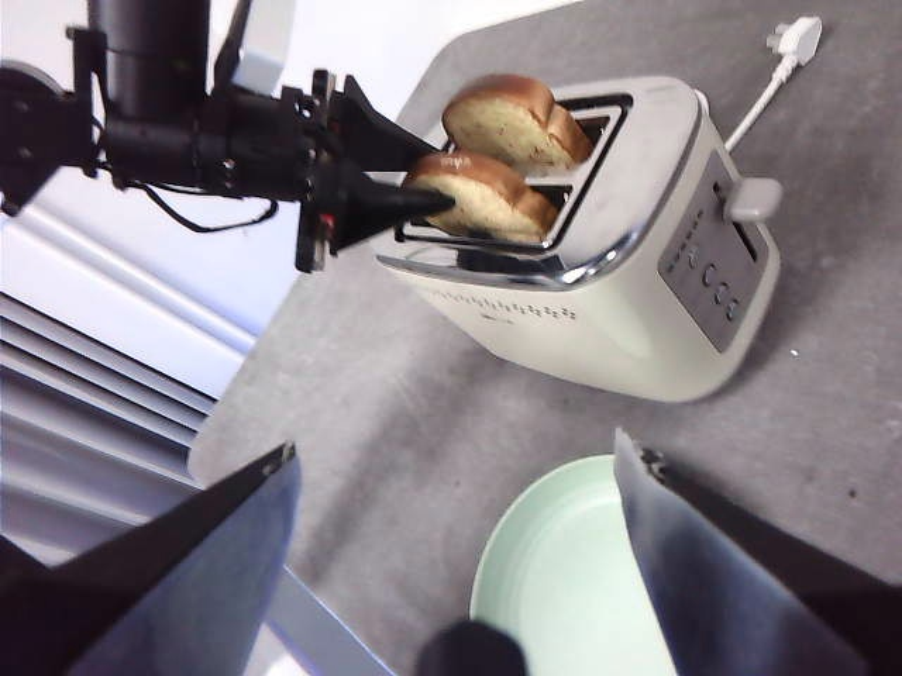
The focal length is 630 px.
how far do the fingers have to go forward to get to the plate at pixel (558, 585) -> The plate is 24.4 cm ahead.
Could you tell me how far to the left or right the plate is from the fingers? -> Something like 6.9 cm right.
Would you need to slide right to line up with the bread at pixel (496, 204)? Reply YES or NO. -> YES.
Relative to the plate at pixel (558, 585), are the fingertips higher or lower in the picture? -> In the picture, the fingertips appear higher than the plate at pixel (558, 585).
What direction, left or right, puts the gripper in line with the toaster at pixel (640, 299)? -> Going by the photo, right.
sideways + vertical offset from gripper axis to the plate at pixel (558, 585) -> It's 6.9 cm right and 25.8 cm down in the gripper's frame.
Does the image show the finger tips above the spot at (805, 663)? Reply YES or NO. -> YES.
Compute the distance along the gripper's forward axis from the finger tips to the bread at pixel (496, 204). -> About 26.7 cm, forward only.
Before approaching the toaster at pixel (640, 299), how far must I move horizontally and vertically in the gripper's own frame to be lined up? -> It's 10.1 cm right and 3.8 cm down.
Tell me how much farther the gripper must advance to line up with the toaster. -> Looks like 22.5 cm.
